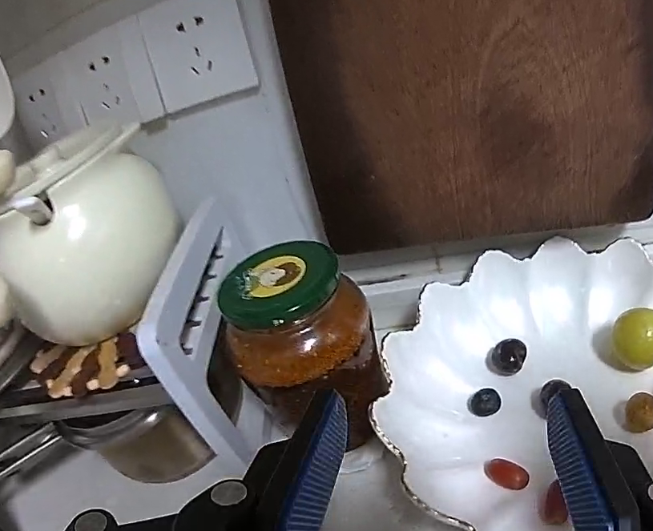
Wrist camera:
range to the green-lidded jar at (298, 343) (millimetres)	299
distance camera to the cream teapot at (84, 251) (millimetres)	298
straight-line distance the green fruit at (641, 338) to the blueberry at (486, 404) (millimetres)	126
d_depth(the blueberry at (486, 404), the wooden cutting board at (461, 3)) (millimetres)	56
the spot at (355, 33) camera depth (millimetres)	304
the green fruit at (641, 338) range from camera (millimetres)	300
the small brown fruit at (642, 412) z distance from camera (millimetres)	269
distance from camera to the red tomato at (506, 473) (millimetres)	281
